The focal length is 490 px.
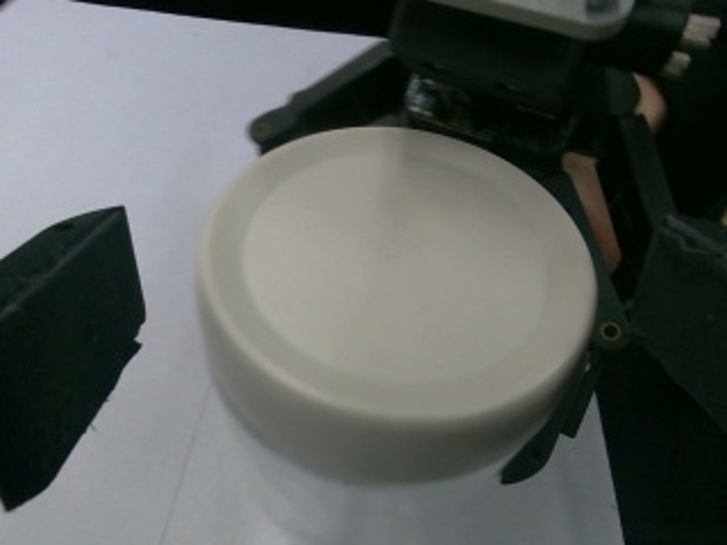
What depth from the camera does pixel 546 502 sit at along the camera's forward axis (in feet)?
0.752

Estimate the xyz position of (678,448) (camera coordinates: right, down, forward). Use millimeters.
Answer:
(158, 89, 248)

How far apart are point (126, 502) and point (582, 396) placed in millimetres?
196

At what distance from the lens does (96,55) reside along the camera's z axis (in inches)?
16.56

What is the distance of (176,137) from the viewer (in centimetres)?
36.4

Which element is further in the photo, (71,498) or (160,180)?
(160,180)

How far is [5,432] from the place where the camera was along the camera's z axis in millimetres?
57

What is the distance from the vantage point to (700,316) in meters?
0.073

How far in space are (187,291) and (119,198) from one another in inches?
3.67

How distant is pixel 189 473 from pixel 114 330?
0.581 feet

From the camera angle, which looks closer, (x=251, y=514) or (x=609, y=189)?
(x=609, y=189)

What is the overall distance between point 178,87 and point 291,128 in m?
0.297

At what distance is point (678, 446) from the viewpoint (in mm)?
249

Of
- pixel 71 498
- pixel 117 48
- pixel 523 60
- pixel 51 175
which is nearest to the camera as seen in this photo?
pixel 523 60

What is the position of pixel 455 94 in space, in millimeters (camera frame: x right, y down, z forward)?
(26, -51, 141)

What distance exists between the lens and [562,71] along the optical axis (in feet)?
0.341

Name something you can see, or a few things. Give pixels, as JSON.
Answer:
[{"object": "lid", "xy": [398, 300]}]

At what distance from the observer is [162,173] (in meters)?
0.341
